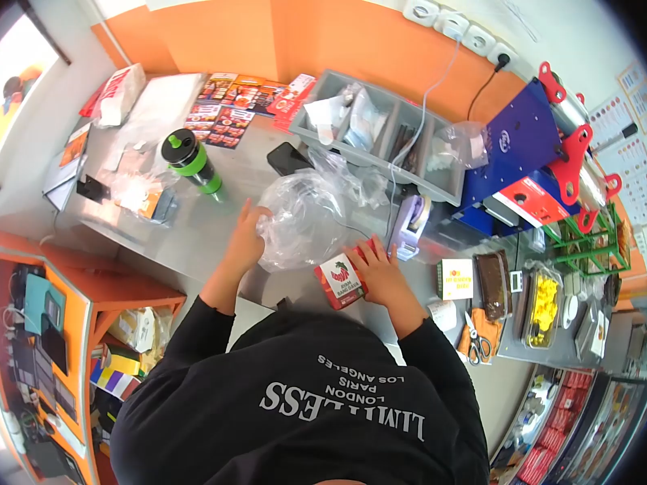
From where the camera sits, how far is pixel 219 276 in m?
0.406

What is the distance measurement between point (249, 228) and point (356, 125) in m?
0.390

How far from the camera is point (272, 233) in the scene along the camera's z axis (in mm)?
575

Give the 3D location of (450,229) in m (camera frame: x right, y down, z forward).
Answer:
(0.423, -0.044, 0.746)

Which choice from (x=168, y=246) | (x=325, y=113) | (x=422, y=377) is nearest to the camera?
(x=422, y=377)

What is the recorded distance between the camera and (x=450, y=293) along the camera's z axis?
1.911ft

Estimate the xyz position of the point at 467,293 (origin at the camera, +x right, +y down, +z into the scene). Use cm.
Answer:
(40.3, 13.9, 59.6)

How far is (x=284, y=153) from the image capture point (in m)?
0.677

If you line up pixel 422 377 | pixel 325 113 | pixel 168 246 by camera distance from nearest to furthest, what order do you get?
pixel 422 377, pixel 325 113, pixel 168 246

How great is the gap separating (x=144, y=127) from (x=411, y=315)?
3.204 ft

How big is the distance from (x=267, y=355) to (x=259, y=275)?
19.53 inches

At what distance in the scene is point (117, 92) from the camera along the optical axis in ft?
1.734

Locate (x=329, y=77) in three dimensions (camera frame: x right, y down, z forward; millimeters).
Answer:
(30, -519, 653)

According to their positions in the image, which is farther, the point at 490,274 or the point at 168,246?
the point at 168,246

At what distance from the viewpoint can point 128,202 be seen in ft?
1.751

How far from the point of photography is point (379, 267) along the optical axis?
526mm

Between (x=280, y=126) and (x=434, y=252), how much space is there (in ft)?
2.696

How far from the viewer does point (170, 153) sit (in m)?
0.428

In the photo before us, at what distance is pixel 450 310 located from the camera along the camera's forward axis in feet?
1.965

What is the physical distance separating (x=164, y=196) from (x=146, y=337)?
33.81 inches

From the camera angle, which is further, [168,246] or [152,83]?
[168,246]

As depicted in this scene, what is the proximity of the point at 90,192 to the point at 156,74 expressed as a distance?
1.837ft
